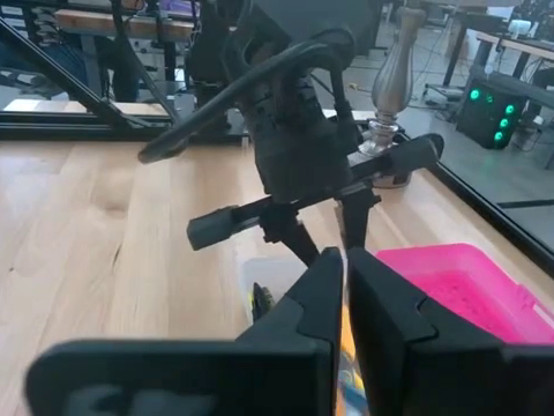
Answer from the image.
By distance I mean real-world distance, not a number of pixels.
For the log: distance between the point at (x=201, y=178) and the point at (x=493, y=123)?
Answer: ~3307 millimeters
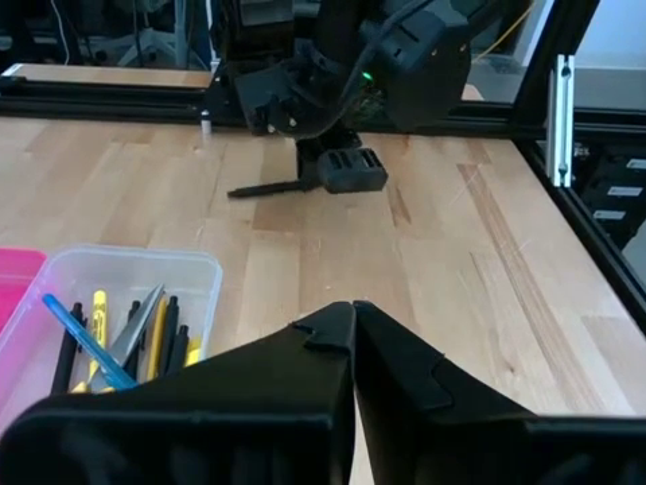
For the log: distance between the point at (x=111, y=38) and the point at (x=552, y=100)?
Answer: ~2481 millimeters
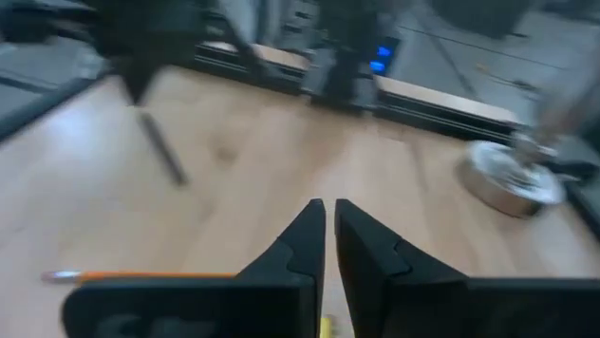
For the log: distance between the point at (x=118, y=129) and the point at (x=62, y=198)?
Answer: ~119 millimeters
